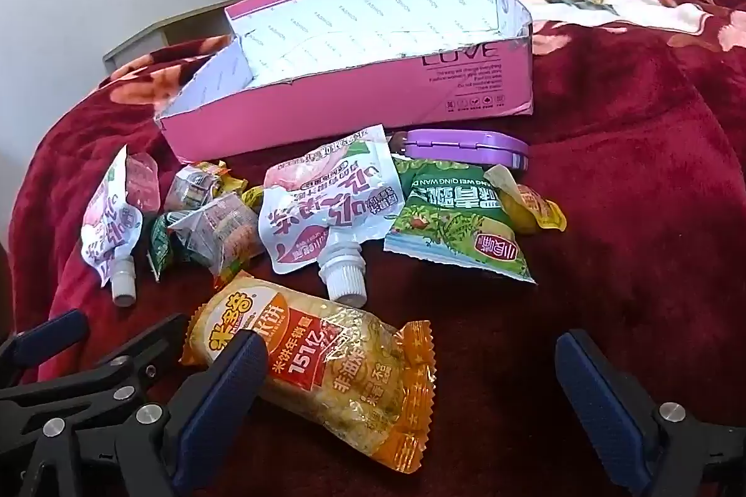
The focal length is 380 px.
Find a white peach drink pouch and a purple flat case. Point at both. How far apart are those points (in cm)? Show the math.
White peach drink pouch: pixel (324, 206), depth ≈ 16.7 cm
Purple flat case: pixel (462, 147), depth ≈ 17.1 cm
Difference across the image ≈ 6.8 cm
Depth difference = 17.1 - 16.7 = 0.4 cm
Straight-line distance = √(difference across the image² + depth difference²) = √(6.8² + 0.4²) = 6.8 cm
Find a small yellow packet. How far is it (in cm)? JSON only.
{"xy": [530, 209], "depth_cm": 14.9}
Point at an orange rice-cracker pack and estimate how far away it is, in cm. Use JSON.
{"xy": [319, 378], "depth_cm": 11.0}
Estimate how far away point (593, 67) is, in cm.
24.4
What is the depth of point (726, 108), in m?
0.189
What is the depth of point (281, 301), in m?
0.134
